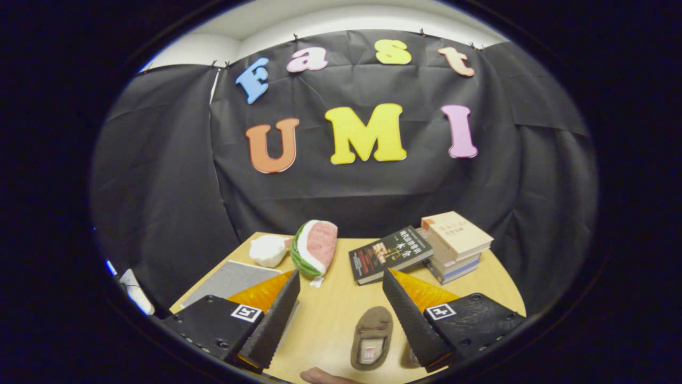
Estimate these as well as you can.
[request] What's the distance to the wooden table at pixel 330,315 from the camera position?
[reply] 34.8 cm
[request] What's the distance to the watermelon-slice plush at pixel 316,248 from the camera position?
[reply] 52.7 cm
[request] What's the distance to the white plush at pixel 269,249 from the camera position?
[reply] 55.4 cm
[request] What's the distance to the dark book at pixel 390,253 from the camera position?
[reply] 50.7 cm
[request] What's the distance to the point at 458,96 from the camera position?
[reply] 58.9 cm
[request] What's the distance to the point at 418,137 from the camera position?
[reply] 70.1 cm
